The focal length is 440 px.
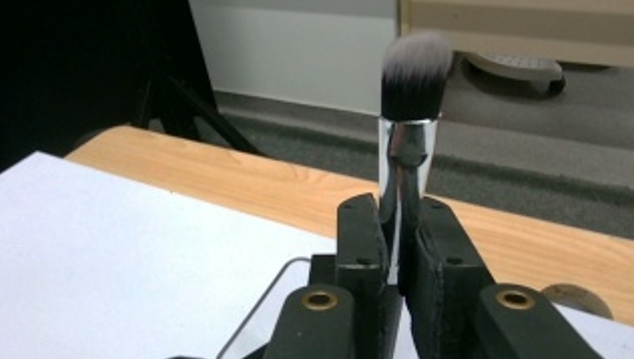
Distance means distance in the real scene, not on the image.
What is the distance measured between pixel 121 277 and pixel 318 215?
0.164 meters

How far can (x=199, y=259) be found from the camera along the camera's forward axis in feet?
1.126

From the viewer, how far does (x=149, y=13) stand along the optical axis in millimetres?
1351

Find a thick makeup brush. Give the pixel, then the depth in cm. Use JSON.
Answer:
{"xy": [416, 75], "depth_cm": 7.5}

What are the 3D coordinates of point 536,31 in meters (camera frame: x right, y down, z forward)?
(0.591, -0.399, 1.146)

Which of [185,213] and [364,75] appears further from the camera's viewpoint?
[364,75]

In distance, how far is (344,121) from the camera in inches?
63.30

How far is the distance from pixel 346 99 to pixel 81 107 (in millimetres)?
811

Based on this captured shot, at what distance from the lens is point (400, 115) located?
8.0 centimetres

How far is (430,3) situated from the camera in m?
1.235

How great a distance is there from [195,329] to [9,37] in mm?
1138

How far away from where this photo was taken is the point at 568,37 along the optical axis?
43.99 inches

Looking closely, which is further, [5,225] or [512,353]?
[5,225]

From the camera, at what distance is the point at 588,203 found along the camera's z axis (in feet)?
3.865

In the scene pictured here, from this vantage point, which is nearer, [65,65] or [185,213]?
[185,213]

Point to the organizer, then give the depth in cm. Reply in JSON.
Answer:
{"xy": [263, 311], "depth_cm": 17.7}

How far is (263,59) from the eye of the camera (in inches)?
62.74

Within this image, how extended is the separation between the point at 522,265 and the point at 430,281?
277mm

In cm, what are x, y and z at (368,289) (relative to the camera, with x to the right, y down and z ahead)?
(0.9, 2.0, 7.7)
